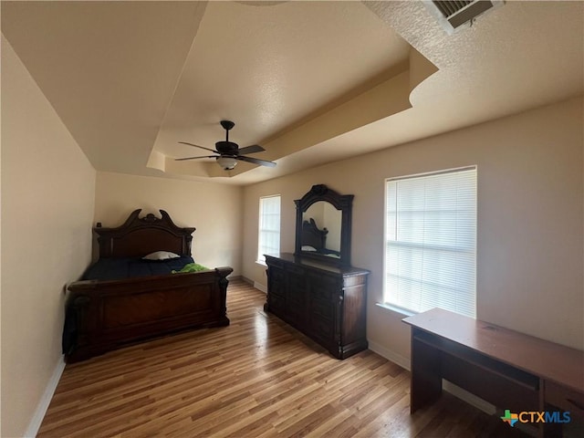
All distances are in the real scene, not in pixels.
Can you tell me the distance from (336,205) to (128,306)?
2.79m

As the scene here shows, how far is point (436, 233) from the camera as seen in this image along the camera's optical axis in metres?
2.34

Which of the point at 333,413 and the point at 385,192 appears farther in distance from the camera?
the point at 385,192

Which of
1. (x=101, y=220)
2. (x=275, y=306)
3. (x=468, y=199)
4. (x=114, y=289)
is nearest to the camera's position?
(x=468, y=199)

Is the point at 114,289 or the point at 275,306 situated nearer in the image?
the point at 114,289

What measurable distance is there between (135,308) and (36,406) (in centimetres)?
115

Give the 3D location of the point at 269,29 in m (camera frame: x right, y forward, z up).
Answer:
(-0.13, 1.40, 1.10)

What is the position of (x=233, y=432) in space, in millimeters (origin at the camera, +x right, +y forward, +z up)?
(-410, 1680, -1492)

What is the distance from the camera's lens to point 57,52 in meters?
1.23

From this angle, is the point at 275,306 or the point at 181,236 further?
the point at 181,236

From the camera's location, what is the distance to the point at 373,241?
2.87 m

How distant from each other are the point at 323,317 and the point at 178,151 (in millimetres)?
3394

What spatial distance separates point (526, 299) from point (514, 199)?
2.45ft

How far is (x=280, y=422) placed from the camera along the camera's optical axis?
1.78 meters

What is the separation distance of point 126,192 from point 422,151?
5.01 metres

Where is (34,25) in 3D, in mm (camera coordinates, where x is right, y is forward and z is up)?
(-1132, 1058, 851)

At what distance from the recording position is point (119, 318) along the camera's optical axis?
2.71 metres

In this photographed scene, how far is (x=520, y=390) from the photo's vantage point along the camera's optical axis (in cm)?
172

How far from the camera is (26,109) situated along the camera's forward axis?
142 centimetres

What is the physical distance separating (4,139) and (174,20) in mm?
1042

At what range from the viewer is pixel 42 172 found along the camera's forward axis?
172 cm

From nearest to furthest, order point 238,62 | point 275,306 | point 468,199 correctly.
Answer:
1. point 238,62
2. point 468,199
3. point 275,306

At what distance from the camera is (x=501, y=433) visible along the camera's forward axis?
1.70 meters
